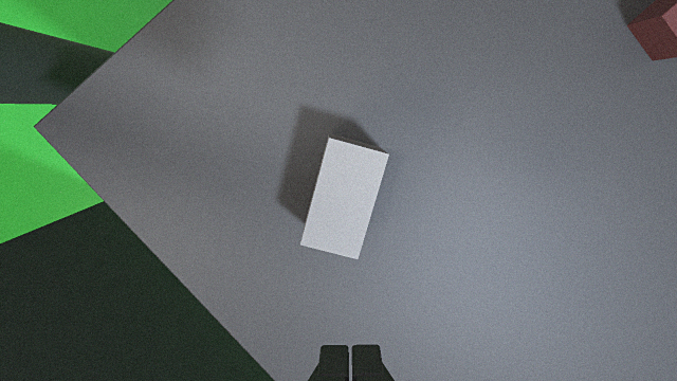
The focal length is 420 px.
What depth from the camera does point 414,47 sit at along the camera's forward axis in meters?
0.37

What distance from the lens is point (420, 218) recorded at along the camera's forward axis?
0.40 meters

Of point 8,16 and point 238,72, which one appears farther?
point 8,16

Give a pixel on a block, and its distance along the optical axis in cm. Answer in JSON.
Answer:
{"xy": [344, 196], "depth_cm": 33.3}

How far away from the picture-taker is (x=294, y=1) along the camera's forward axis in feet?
1.18

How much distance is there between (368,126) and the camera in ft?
1.25

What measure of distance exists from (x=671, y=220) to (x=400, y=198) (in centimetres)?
26.7

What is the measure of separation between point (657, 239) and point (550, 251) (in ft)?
0.35

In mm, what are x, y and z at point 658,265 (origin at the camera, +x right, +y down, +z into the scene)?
(320, 75, 415)

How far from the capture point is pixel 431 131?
0.39 metres

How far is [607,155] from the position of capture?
1.288ft

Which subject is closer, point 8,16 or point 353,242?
point 353,242

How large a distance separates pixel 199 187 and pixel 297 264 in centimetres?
11.9

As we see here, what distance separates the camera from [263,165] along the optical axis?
0.39m

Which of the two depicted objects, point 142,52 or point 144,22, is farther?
point 144,22

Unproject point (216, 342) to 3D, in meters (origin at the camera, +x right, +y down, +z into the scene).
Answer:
(-0.287, 0.357, 0.976)

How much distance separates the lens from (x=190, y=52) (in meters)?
0.37

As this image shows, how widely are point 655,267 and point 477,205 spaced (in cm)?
19.4
